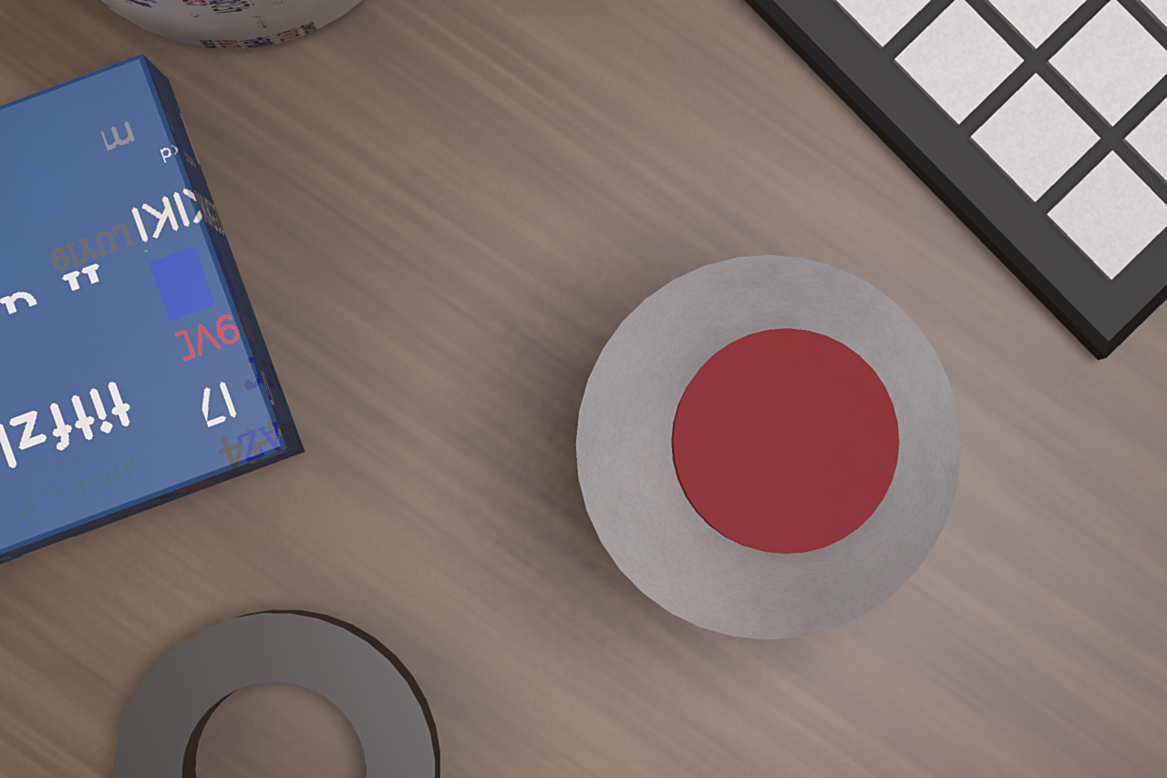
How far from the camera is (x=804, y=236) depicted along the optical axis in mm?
586

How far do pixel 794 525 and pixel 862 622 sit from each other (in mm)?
155

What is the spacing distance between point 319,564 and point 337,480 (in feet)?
0.050

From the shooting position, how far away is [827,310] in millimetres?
464

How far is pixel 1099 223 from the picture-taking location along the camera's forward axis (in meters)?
0.568

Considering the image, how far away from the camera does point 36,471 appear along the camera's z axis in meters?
0.550

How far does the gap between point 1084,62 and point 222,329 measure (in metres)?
0.157

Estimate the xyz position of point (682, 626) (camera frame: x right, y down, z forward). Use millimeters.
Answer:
(18, 43, 583)

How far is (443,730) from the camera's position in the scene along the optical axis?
58.3 cm

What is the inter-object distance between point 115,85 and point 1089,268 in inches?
6.76

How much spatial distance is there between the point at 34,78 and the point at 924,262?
0.537 ft

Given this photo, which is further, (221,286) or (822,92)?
(822,92)

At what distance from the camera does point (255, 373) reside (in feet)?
1.806

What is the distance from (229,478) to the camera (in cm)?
58.0

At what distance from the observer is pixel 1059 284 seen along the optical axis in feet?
1.874

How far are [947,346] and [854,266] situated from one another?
22mm

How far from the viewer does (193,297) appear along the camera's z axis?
0.551 metres

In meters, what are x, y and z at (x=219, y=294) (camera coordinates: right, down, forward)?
(-0.062, -0.016, 0.551)

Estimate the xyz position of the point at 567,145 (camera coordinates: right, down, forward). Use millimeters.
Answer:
(-3, -44, 586)

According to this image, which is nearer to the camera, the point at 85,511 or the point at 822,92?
the point at 85,511
